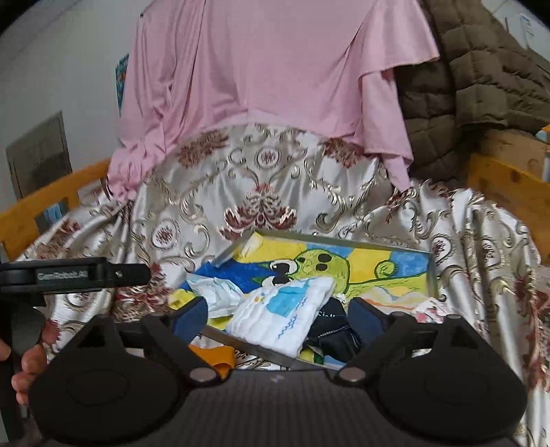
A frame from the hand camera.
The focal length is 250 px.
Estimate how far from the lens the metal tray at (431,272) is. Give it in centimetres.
34.0 cm or so.
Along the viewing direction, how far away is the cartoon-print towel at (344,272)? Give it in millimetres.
The camera is 400 mm from the cartoon-print towel at (344,272).
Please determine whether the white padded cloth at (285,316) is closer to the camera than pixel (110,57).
yes
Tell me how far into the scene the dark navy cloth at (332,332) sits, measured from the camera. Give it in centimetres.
I'd estimate 24.5 cm.
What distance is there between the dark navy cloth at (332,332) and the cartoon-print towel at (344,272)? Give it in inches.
It's about 6.6 in.
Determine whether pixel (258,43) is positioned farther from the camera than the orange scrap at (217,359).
yes
